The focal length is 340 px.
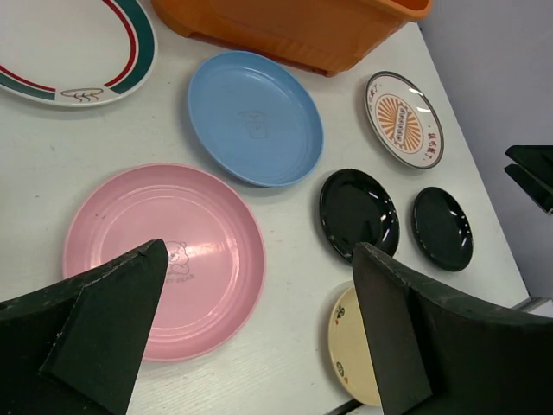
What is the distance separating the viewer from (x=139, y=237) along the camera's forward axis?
34.7cm

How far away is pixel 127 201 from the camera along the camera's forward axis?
351mm

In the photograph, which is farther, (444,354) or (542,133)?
(542,133)

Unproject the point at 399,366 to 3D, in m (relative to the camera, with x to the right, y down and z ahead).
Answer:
(0.036, 0.044, 0.094)

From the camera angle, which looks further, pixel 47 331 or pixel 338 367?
pixel 338 367

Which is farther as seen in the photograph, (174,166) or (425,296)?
(174,166)

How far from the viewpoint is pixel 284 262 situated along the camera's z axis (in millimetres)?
426

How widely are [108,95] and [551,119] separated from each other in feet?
2.578

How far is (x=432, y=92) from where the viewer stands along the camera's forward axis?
0.736 metres

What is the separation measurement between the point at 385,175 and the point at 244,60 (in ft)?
0.956

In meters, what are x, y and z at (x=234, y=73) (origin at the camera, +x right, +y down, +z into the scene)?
(-0.049, -0.192, 0.471)

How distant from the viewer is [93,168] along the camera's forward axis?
1.143ft

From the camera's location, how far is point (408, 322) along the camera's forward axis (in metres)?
0.088

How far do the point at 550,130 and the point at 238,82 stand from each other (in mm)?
626

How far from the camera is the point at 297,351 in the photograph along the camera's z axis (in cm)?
39.7

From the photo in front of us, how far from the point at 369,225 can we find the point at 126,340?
0.441 meters

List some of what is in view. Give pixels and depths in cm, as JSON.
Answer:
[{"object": "blue plate", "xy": [255, 117], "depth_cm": 46.8}, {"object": "gold plate", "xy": [354, 346], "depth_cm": 43.4}]

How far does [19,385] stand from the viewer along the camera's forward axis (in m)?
0.067
